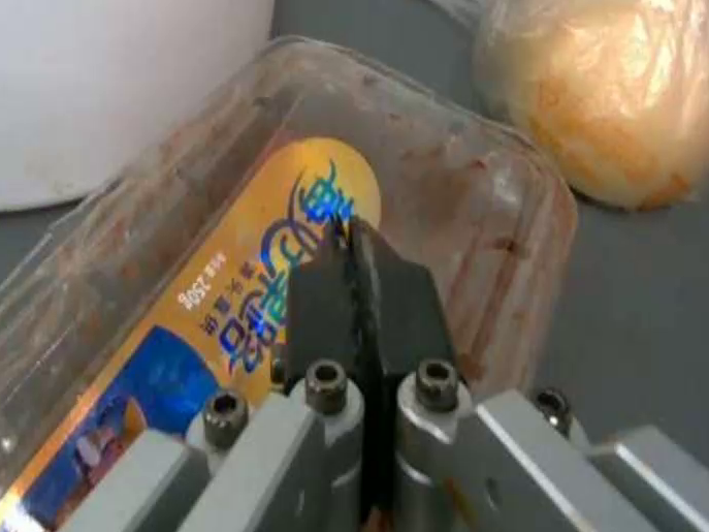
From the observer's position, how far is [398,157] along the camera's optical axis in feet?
0.623

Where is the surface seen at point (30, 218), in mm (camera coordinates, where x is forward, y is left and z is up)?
(159, 110, 12)

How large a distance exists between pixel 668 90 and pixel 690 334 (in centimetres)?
5.8

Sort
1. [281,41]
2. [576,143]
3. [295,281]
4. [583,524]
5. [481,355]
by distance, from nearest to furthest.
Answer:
[583,524], [295,281], [481,355], [576,143], [281,41]

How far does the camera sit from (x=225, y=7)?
17.6 centimetres

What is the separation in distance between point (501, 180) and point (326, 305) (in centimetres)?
9.5

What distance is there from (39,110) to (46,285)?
41 mm

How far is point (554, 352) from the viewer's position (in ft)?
0.506

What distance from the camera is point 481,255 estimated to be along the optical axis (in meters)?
0.168

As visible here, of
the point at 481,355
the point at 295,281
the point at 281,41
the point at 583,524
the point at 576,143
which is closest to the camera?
the point at 583,524

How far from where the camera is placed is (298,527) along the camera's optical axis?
3.09 inches

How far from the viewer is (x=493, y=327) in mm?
154

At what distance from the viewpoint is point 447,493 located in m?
0.092

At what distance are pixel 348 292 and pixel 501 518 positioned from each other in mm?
52

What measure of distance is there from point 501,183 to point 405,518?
11.3cm

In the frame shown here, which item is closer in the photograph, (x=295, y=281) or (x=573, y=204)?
(x=295, y=281)

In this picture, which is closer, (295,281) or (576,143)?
(295,281)

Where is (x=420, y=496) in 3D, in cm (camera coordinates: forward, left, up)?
(9.4, -1.2, -3.2)

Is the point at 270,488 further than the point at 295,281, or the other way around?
the point at 295,281

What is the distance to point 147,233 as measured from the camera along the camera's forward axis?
15.8 cm

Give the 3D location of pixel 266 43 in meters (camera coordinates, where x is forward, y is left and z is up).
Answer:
(0.218, 0.039, 0.074)

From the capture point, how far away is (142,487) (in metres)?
0.068

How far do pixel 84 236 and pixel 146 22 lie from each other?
0.180 ft
